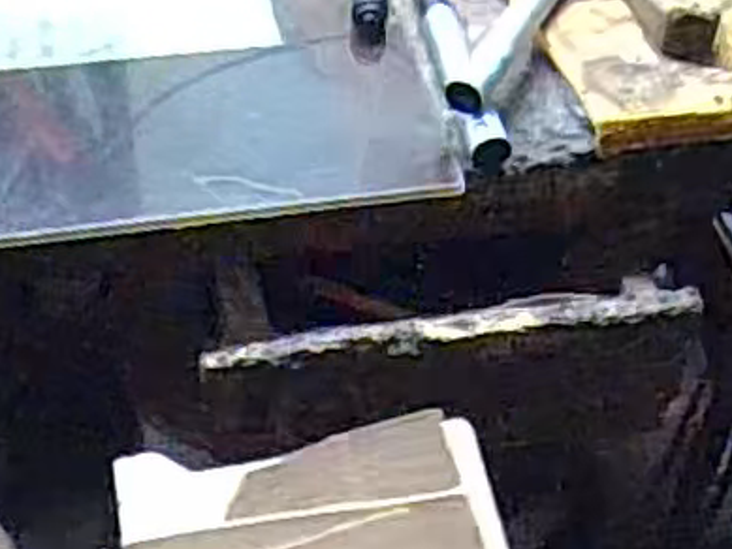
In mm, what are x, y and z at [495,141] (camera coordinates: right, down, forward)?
(53, -54, 489)

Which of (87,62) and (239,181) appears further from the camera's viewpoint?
(87,62)

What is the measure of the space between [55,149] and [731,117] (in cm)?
28.6

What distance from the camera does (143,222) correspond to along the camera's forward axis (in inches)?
18.18

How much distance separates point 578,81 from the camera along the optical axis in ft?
1.704

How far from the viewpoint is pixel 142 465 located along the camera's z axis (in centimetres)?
37.9

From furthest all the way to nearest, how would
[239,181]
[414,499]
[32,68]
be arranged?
[32,68] > [239,181] > [414,499]

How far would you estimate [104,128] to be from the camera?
50.2 centimetres

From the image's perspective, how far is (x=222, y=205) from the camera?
1.547 ft

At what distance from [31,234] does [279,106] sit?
128 mm

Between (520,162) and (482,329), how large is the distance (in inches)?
2.94

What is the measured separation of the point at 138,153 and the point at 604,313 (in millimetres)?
206

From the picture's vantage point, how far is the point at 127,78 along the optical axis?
531mm

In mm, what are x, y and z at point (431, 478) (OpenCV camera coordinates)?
(18, 57, 337)

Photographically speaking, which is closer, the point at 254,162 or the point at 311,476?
the point at 311,476

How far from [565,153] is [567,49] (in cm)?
5.5

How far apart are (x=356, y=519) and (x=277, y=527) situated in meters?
0.023

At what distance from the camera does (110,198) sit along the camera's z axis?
470mm

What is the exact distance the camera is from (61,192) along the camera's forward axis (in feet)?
1.544

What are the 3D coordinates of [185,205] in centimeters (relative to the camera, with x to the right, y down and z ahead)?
(-7.1, -2.7, 46.9)

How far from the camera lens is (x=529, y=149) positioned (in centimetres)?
51.4

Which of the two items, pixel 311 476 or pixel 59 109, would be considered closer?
pixel 311 476

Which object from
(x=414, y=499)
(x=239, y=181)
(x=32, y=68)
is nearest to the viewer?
(x=414, y=499)
